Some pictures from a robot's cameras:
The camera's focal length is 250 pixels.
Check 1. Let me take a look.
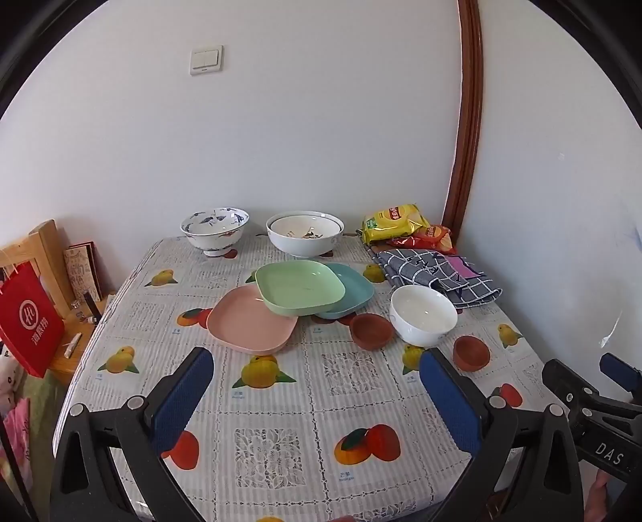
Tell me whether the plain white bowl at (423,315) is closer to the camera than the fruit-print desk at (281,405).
no
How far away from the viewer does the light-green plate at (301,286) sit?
The camera is 452 mm from the light-green plate at (301,286).
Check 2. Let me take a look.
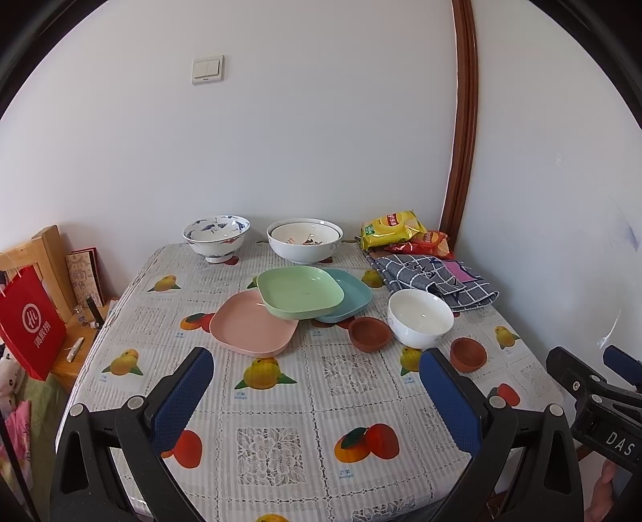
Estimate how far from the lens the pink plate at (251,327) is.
Depth: 406 mm.
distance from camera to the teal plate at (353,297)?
It's roughly 492 mm from the lens.
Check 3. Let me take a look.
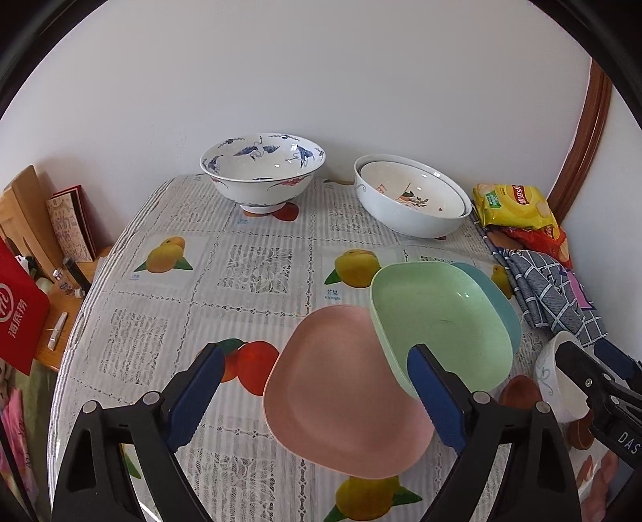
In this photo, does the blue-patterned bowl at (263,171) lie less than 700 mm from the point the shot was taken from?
yes
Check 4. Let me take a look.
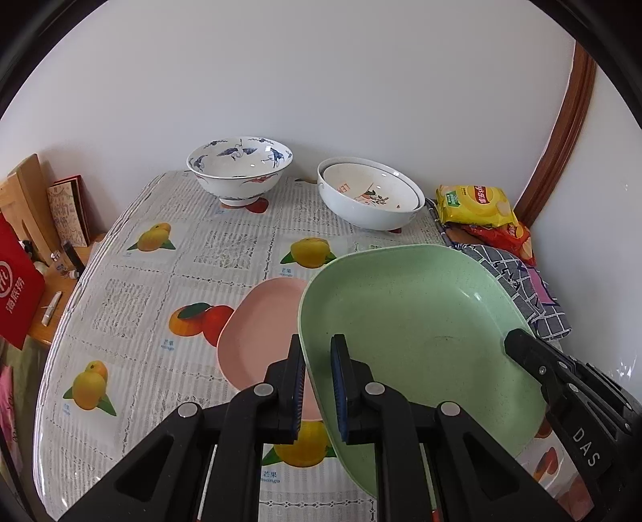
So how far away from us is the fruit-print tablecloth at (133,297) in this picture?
Estimated at 251 mm.
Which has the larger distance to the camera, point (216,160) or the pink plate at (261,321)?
Point (216,160) sits farther back.
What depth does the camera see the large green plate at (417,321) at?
Somewhere near 145 mm.
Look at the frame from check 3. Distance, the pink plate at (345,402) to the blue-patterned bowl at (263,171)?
I get 367 mm.
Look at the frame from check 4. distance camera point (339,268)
136 mm, roughly.
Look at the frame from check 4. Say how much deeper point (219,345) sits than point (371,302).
69 mm, approximately.
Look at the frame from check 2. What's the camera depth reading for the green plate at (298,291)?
463 mm from the camera.
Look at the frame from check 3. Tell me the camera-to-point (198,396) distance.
Approximately 77 mm.
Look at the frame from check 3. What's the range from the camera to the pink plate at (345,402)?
Approximately 190 mm.
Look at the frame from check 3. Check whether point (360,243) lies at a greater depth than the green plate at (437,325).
yes
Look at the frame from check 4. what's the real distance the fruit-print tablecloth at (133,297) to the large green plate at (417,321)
317 mm or so.
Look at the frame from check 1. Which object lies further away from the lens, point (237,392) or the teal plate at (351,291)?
The teal plate at (351,291) sits farther back.
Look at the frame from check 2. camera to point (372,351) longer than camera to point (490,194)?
no
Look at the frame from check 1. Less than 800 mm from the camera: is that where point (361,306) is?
yes
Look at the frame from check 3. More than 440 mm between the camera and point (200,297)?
no
